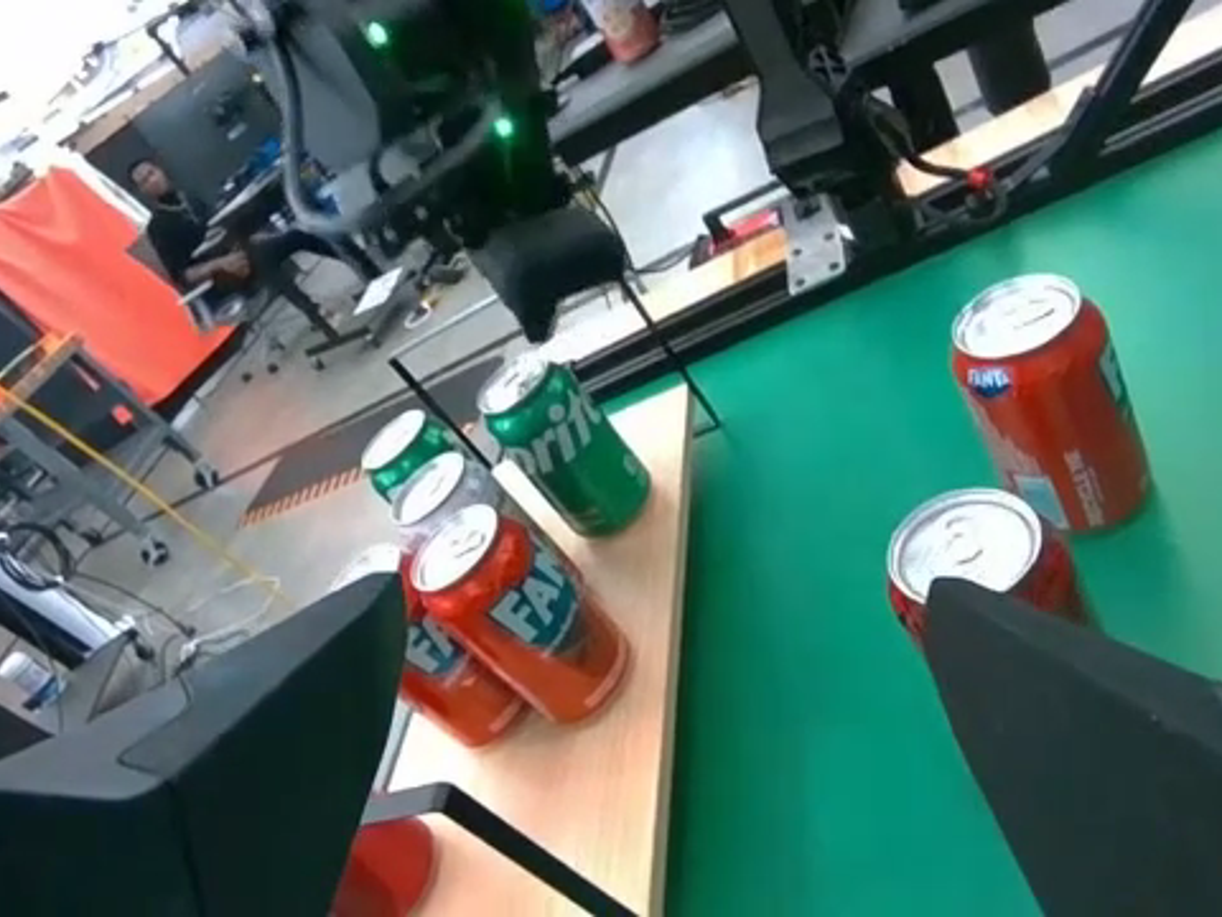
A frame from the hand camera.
When the green Sprite can at pixel (548, 424) is pulled away from the red can at pixel (1034, 357), which side of the green Sprite can at pixel (548, 424) goes last, right or left?
=> right
Considering only the red can at pixel (1034, 357) and the green Sprite can at pixel (548, 424), is the red can at pixel (1034, 357) in the background or the foreground?
=> the foreground
If the camera were focused on the green Sprite can at pixel (548, 424), would switching to the red can at pixel (1034, 357) mean focusing farther away?
=> no
